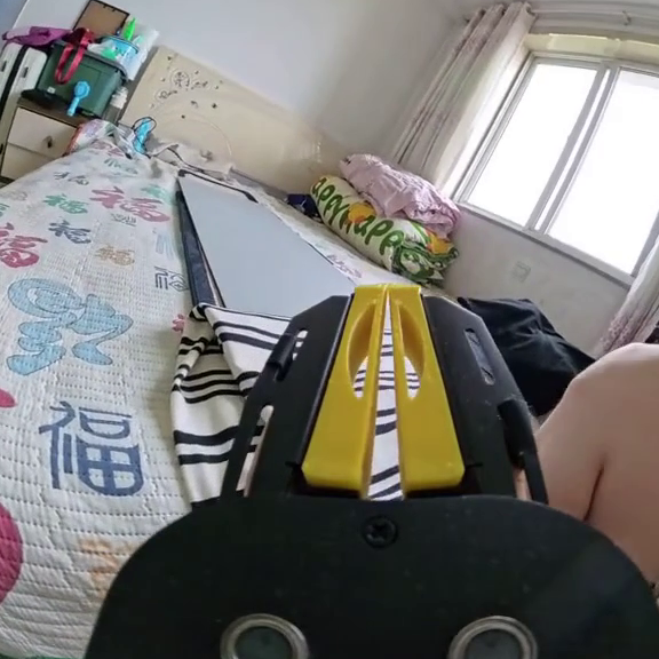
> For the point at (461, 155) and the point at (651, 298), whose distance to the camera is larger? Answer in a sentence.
Depth comparison of the point at (461, 155) and the point at (651, 298): the farther is the point at (461, 155).
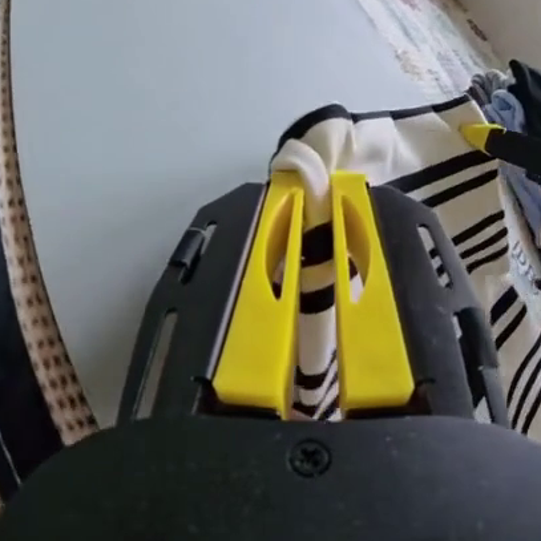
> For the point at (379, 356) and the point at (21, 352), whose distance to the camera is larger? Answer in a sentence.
Depth comparison of the point at (379, 356) and the point at (21, 352): the farther is the point at (21, 352).
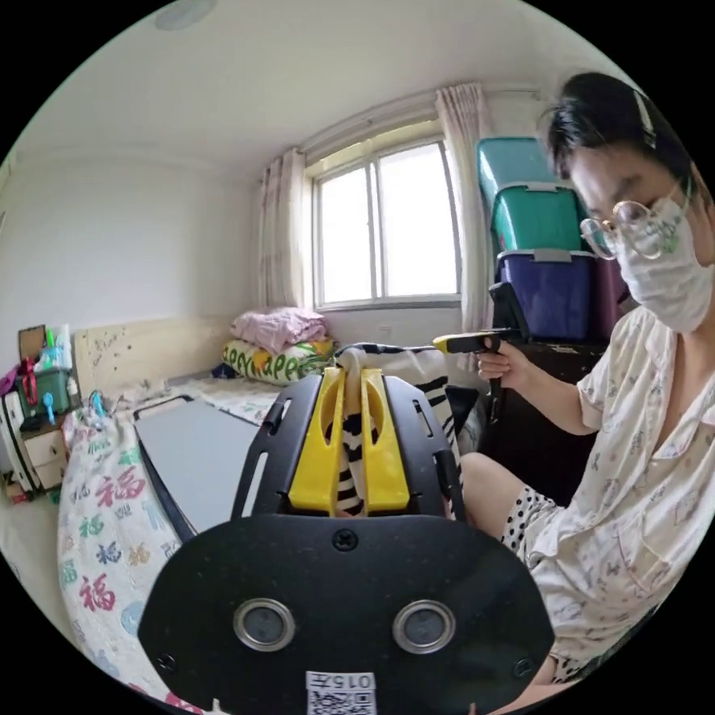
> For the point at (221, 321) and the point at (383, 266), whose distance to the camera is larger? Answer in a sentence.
Depth comparison of the point at (221, 321) and the point at (383, 266): the farther is the point at (221, 321).
